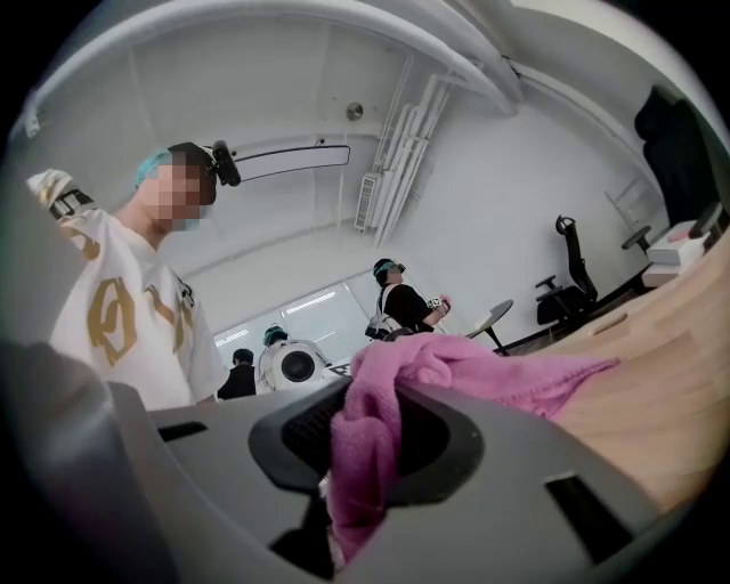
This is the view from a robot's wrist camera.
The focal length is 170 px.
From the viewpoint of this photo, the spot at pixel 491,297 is 2.00 m away.
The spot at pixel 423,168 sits 2.16 m from the camera.
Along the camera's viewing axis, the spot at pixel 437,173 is 2.03 m out.
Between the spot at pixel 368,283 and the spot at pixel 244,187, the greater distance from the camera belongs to the spot at pixel 368,283.
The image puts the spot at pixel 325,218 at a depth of 2.89 m.
